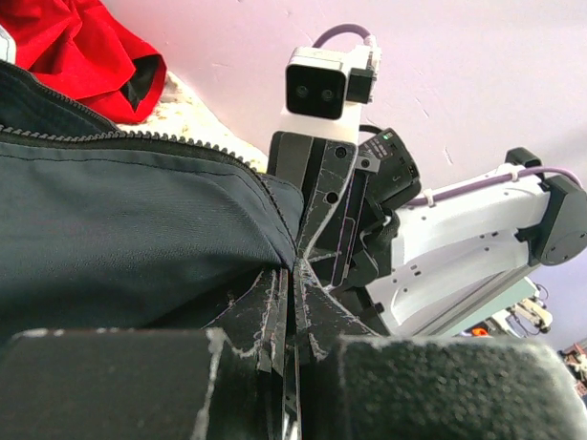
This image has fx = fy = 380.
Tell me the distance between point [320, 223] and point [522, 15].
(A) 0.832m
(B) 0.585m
B
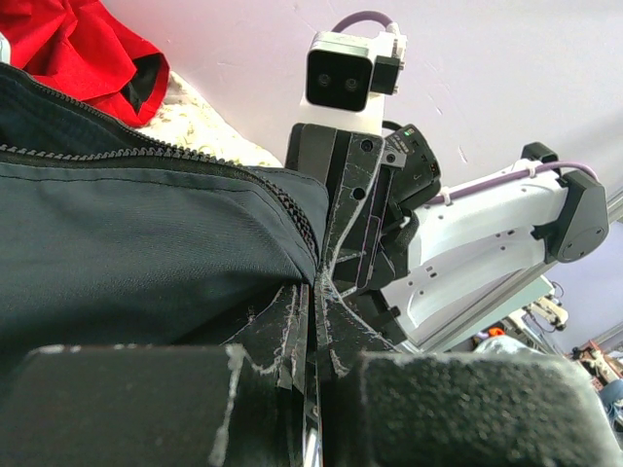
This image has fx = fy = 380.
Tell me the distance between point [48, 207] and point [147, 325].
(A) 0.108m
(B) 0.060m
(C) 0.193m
B
